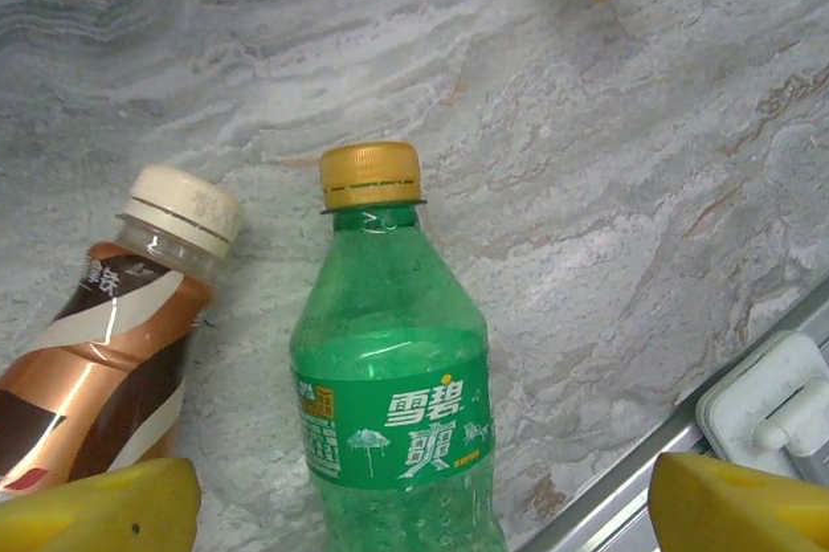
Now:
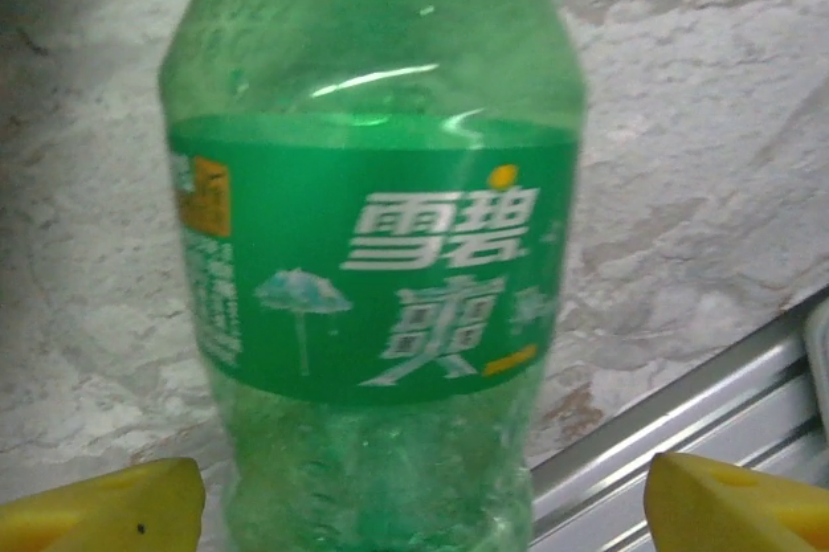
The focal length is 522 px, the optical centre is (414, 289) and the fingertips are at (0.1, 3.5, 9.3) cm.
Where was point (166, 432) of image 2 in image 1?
[273, 540]
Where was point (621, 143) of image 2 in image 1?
[533, 319]
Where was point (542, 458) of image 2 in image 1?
[527, 535]
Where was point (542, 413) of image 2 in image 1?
[520, 500]
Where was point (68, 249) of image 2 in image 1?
[219, 428]
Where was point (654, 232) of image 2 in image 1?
[568, 368]
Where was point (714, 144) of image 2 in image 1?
[592, 310]
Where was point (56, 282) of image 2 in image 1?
[212, 448]
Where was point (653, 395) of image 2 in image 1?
[602, 478]
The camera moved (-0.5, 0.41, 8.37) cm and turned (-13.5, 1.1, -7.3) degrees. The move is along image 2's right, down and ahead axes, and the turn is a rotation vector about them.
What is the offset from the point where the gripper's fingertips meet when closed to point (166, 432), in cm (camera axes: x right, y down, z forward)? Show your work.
In image 1: (273, 540)
Lens distortion: small
Without the rotation = (273, 540) rotated by (13.5, -1.1, 7.3) degrees = (252, 384)
Shift in x = 252 - 166 = 86 px
Pixels from centre = 252 - 414 = -162 px
Depth = (focal length · move right - pixels from centre · move ahead) / shift = (522 · (-0.5) - (-162) · 8.37) / 86 = (-261 - (-1355.94)) / 86 = 1094.94 / 86 = 12.7 cm
Right of the camera = (x - centre x) · depth / focal length = (166 - 414) · 12.7 / 522 = -6.0 cm
Down from the camera = (y - centre y) · depth / focal length = (432 - 289) · 12.7 / 522 = 3.5 cm
Offset = (right, down, depth) - fingertips = (-6.0, 3.5, 12.7) - (0.1, 3.5, 9.3) = (-6.1, 0.0, 3.4) cm
Would the fingertips close on that exact spot? no
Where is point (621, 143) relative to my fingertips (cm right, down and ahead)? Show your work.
In image 1: (533, 319)
Lens distortion: small
Without the rotation = (533, 319) rotated by (13.5, -1.1, 7.3) degrees = (527, 210)
Shift in x = 527 - 621 = -94 px
Pixels from centre = 527 - 414 = 113 px
Depth = (focal length · move right - pixels from centre · move ahead) / shift = (522 · (-0.5) - 113 · 8.37) / (-94) = (-261 - 945.81) / (-94) = -1206.81 / (-94) = 12.8 cm
Right of the camera = (x - centre x) · depth / focal length = (621 - 414) · 12.8 / 522 = 5.1 cm
Down from the camera = (y - centre y) · depth / focal length = (143 - 289) · 12.8 / 522 = -3.6 cm
Offset = (right, down, depth) - fingertips = (5.1, -3.6, 12.8) - (0.1, 3.5, 9.3) = (5.0, -7.1, 3.5) cm
Would the fingertips close on that exact spot? no
